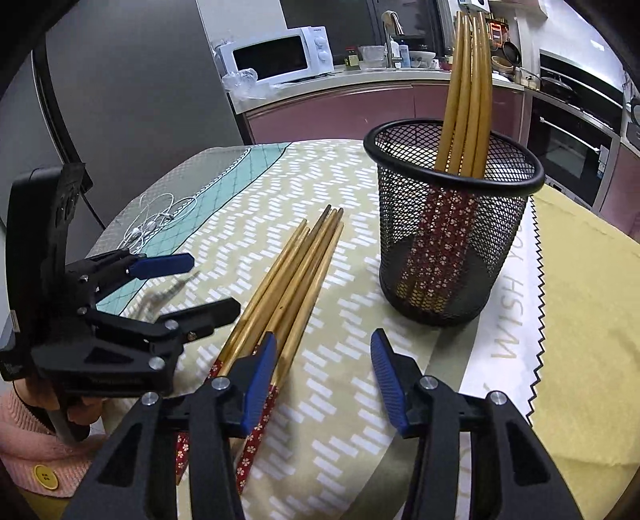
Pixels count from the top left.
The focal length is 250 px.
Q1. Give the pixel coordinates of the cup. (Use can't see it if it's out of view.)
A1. [452, 240]

